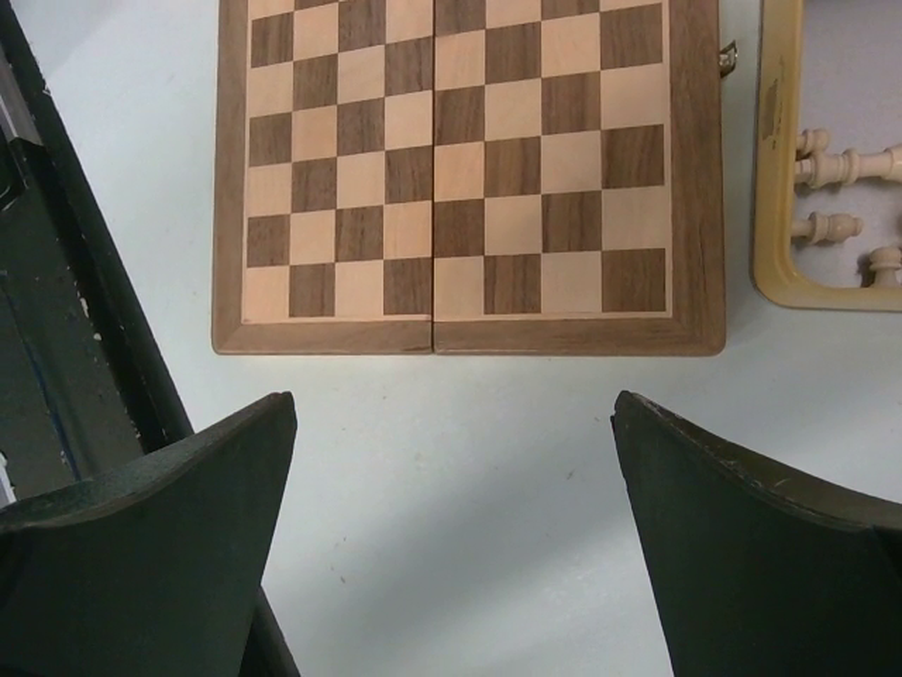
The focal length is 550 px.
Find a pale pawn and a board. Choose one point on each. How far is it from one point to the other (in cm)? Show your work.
Pale pawn: pixel (881, 260), depth ~ 24.6 cm
Board: pixel (453, 175), depth ~ 29.2 cm
Offset in the image plane ~ 20.1 cm
Depth offset = 29.2 - 24.6 = 4.6 cm
Distance = sqrt(offset in the image plane**2 + depth offset**2) = sqrt(20.1**2 + 4.6**2) = 20.6 cm
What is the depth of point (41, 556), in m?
0.059
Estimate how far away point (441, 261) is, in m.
0.292
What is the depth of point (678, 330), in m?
0.259
